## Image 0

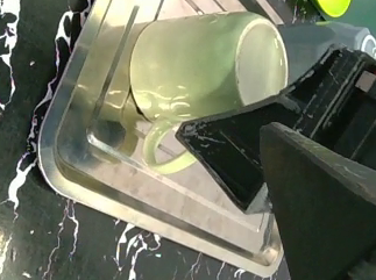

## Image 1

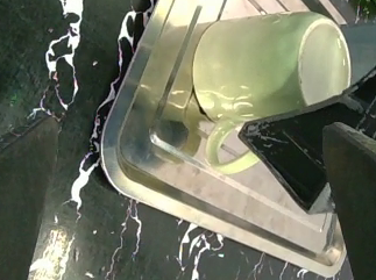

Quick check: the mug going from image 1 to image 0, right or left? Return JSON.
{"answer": "left"}

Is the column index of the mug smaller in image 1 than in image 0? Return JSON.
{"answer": "no"}

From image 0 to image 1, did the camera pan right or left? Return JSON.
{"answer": "left"}

